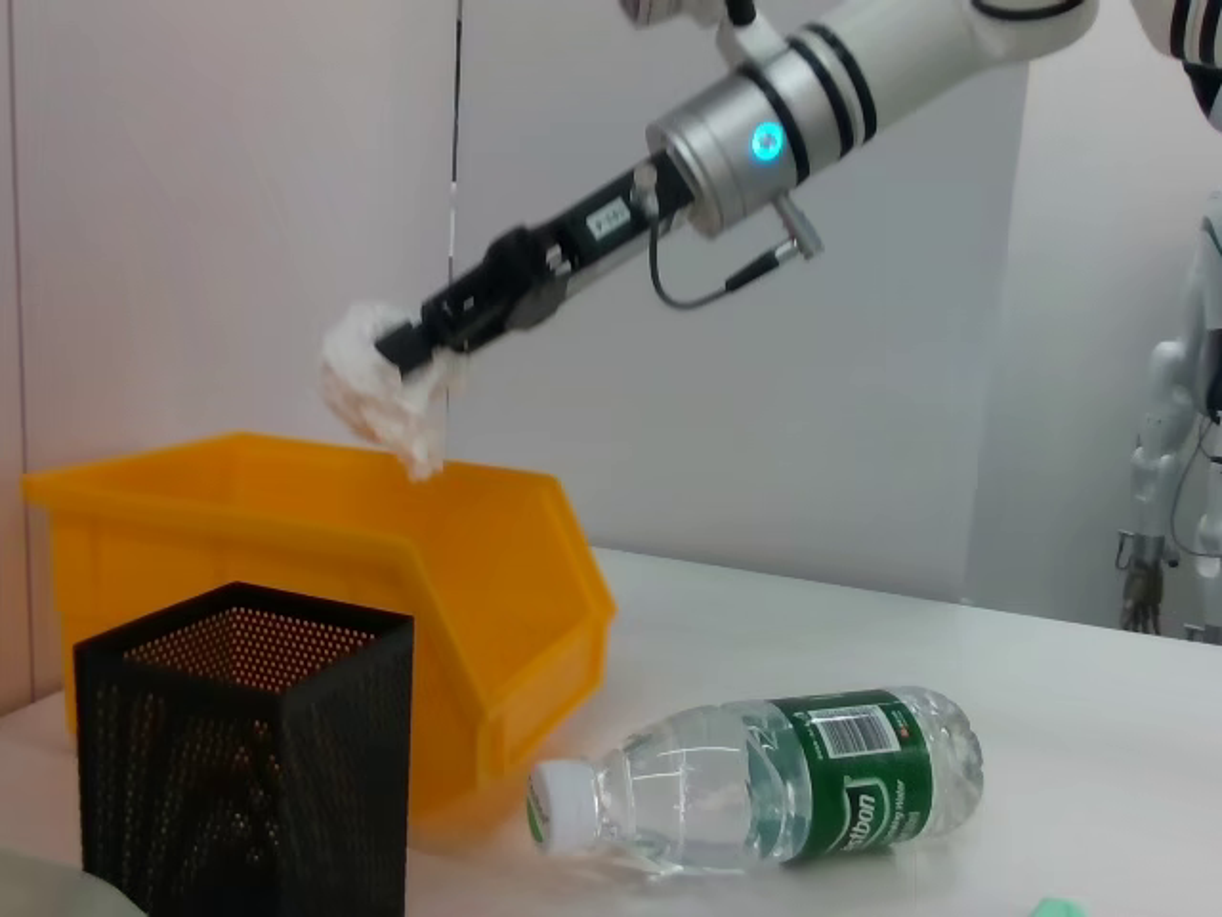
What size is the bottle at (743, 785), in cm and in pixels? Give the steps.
Real span ≈ 18.2 cm
Edge pixels: (527, 811), (980, 758)
Span in the image = √((980 − 527)² + (811 − 758)²) = 456 px
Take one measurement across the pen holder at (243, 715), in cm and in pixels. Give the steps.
Real span ≈ 9.6 cm
Edge pixels: (79, 750), (407, 750)
Span in the image = 407 − 79 = 328 px
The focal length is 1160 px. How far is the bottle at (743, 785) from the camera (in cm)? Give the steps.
Distance = focal length × real span ÷ span in the image = 1160 × 18.2 ÷ 456 = 46.3 cm
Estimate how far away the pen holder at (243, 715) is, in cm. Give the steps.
Distance = focal length × real span ÷ span in the image = 1160 × 9.6 ÷ 328 = 34.0 cm
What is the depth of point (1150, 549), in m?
2.307
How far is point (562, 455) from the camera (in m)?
0.900
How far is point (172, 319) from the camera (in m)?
0.616
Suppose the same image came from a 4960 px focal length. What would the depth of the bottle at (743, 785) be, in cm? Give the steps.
Distance = focal length × real span ÷ span in the image = 4960 × 18.2 ÷ 456 = 198.0 cm
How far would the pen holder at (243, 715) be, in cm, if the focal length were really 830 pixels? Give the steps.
Distance = focal length × real span ÷ span in the image = 830 × 9.6 ÷ 328 = 24.3 cm
